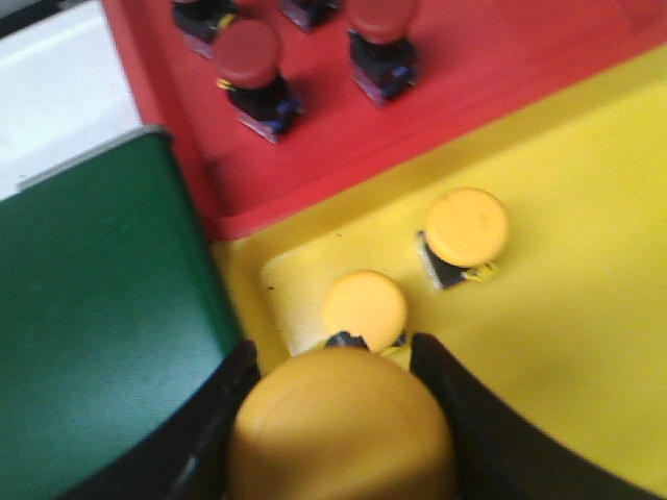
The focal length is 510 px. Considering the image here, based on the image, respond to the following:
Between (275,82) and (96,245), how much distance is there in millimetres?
129

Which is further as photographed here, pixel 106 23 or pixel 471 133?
pixel 106 23

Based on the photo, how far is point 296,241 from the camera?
307 millimetres

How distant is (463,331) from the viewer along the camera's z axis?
293 mm

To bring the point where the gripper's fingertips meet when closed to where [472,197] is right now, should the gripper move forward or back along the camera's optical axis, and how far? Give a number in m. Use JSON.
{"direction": "forward", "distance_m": 0.121}

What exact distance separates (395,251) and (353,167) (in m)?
0.057

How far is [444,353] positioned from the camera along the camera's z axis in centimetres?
10.2

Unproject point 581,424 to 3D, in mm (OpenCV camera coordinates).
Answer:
(133, 99, 274)

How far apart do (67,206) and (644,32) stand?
1.089 feet

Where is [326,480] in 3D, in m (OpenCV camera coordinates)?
(-0.001, 0.037, 0.080)

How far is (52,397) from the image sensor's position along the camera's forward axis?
0.788ft

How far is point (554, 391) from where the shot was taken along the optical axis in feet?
0.918

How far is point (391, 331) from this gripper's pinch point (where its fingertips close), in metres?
0.111

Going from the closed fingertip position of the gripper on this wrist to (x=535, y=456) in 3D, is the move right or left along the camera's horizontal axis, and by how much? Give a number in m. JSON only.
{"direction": "right", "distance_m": 0.024}

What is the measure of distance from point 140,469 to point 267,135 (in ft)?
0.908

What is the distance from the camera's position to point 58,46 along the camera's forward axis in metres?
0.377

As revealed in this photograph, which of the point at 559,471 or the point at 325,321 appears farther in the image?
the point at 325,321

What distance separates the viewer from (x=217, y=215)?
0.312 meters

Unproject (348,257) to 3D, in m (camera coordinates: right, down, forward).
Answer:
(0.011, 0.012, 0.310)

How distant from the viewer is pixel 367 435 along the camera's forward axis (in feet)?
0.268

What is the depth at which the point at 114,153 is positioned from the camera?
0.269 meters

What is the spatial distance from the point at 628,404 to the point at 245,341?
0.247 metres

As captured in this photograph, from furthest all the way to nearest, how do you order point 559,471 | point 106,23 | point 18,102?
point 18,102
point 106,23
point 559,471

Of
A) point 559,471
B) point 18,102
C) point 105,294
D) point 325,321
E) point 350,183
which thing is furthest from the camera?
point 18,102

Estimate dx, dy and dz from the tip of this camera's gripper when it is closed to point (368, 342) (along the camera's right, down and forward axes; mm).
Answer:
(14, 13, 107)

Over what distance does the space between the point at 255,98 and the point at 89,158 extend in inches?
3.70

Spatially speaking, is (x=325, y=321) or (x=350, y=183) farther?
(x=350, y=183)
